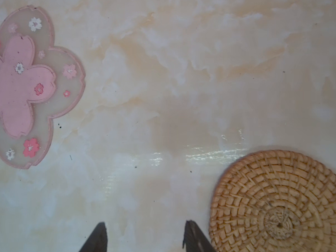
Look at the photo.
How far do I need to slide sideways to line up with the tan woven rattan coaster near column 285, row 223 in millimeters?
110 mm right.

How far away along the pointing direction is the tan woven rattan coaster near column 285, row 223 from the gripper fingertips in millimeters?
34 mm.

